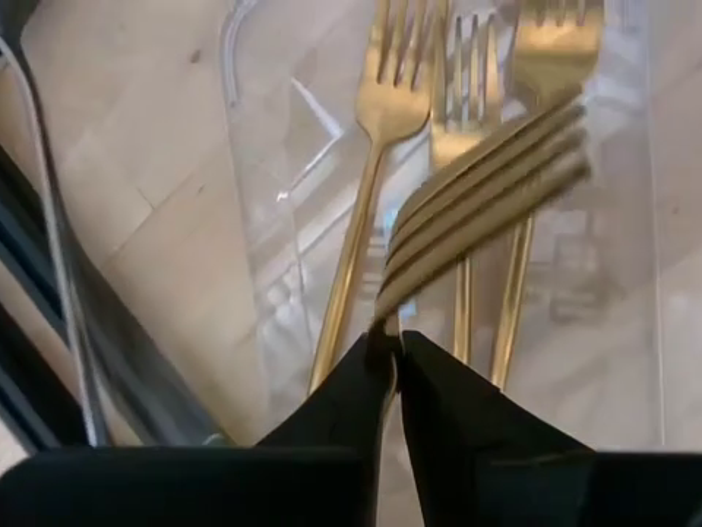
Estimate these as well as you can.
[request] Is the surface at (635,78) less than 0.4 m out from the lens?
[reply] yes
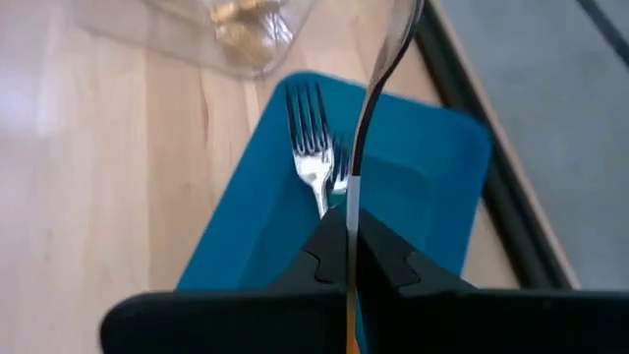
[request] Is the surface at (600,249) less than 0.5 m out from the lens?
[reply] no
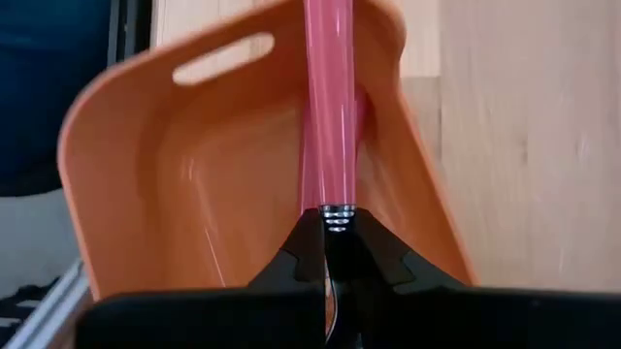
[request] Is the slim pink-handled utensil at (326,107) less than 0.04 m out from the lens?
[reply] no
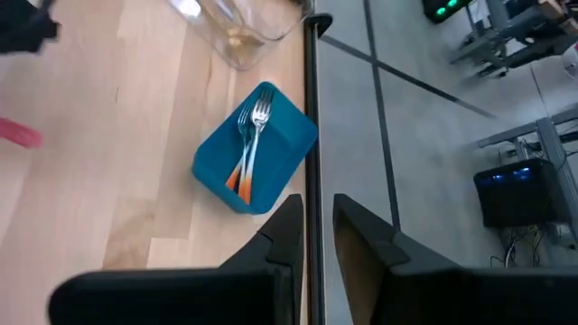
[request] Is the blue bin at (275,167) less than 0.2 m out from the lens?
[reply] no
